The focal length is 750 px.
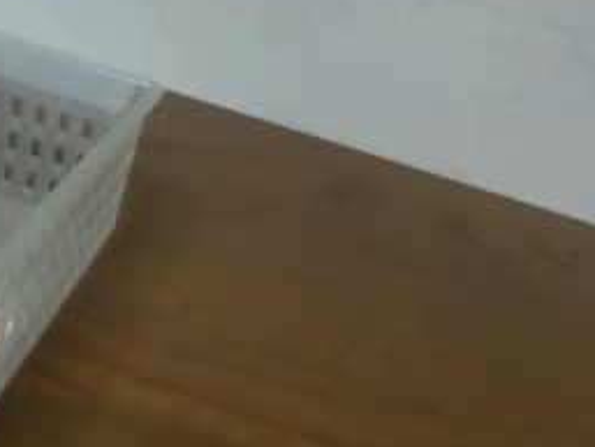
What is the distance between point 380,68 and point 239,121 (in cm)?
12.1

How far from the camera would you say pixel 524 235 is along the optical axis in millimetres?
581

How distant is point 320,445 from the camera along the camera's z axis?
33.8 centimetres

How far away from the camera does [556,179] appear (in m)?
0.625

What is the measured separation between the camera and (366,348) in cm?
40.7

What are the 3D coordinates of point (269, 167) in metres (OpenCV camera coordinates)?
(-0.020, -0.041, 0.555)

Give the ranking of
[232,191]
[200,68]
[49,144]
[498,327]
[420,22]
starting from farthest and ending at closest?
1. [200,68]
2. [420,22]
3. [232,191]
4. [498,327]
5. [49,144]

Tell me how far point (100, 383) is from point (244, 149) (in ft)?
0.897

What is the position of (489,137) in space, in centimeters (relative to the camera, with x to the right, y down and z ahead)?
(15.7, -7.0, 61.3)

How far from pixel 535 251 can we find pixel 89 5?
1.299ft

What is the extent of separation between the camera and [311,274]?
0.454 m

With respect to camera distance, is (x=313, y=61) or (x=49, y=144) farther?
(x=313, y=61)

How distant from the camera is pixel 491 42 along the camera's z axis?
57.7 cm

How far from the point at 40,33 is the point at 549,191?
44.0 cm

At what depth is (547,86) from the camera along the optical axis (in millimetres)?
588

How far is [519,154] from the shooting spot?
0.617 meters

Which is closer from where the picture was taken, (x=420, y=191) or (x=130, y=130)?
(x=130, y=130)

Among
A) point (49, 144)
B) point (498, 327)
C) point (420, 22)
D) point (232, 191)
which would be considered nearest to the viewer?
point (49, 144)

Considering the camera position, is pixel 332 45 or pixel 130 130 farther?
pixel 332 45

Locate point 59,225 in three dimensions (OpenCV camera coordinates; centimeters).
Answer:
(-8.9, 0.1, 28.2)

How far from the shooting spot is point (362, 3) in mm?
573

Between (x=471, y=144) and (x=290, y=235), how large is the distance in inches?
8.36

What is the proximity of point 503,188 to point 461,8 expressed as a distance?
0.157 metres
